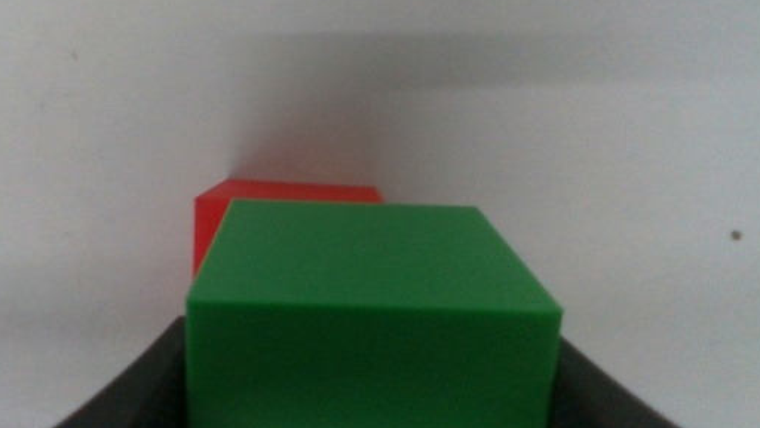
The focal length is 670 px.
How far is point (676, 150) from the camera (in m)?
0.214
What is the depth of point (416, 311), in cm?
9.5
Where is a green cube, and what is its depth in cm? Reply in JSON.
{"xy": [374, 317], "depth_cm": 9.5}
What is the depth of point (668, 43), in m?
0.212
